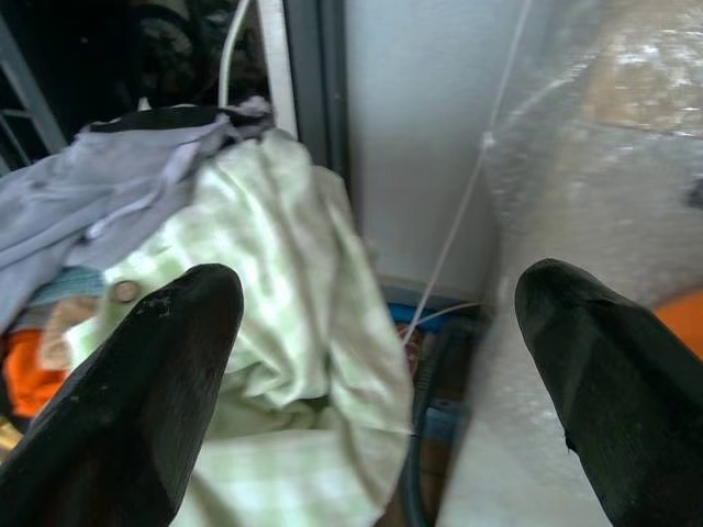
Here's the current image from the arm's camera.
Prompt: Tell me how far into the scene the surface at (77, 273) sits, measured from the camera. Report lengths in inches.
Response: 11.3 in

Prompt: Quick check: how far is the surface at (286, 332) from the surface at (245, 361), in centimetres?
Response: 2.8 cm

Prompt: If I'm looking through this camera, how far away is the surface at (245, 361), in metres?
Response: 0.257 m

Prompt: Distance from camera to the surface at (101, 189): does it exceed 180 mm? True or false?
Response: true

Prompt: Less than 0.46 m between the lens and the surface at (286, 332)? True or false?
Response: true

